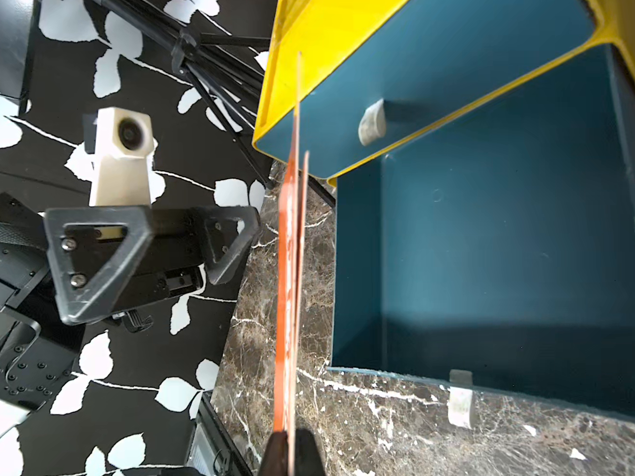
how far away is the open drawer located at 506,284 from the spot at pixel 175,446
80.3cm
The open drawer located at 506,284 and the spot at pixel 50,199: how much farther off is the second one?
34.8cm
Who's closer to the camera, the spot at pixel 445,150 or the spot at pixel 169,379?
The spot at pixel 445,150
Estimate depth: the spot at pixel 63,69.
58.6cm
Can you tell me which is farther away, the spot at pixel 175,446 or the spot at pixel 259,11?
The spot at pixel 175,446
